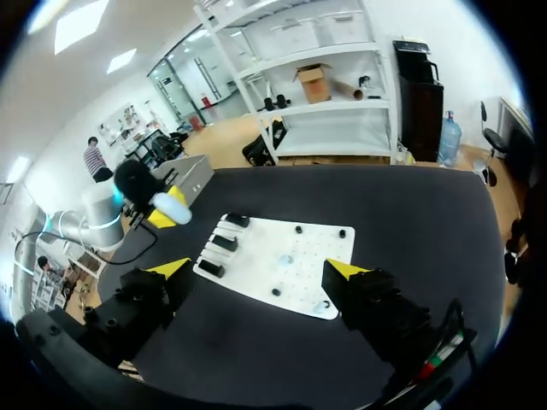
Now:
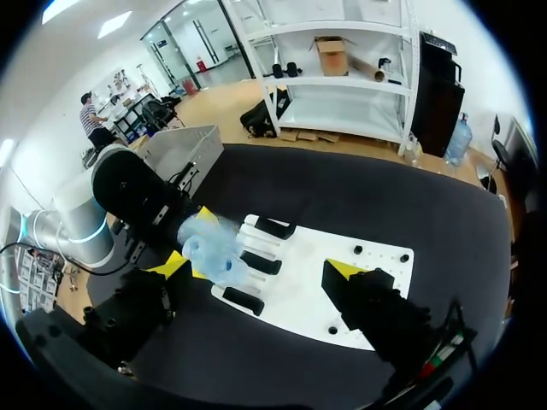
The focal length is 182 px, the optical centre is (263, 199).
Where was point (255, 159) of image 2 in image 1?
[235, 177]
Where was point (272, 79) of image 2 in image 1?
[265, 112]
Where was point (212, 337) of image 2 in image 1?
[190, 304]
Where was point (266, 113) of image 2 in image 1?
[263, 144]
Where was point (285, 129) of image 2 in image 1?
[283, 158]
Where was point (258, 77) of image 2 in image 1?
[252, 111]
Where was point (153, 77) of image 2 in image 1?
[161, 113]
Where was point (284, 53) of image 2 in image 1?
[275, 86]
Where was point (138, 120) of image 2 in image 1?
[148, 155]
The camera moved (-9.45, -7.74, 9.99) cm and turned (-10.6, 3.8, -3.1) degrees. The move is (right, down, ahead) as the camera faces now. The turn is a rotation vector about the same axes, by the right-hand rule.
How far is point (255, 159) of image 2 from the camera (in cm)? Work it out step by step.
In image 1: (235, 177)
Lens distortion: small
Corrected for the turn = (235, 177) rotated by (10.6, -3.8, 3.1) degrees = (223, 139)
Shift in x = 223 − 255 = -32 px
Pixels from centre = 223 − 263 = -40 px
Depth = (focal length × move right − pixels from centre × move ahead) ÷ shift = (182 × (-9.45) − (-40) × 9.99) ÷ (-32) = (-1719.9 − (-399.6)) ÷ (-32) = -1320.3 ÷ (-32) = 41.3 cm
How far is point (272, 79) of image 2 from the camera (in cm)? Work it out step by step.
In image 1: (265, 112)
Lens distortion: too large to triangulate
Depth ≈ 114.4 cm
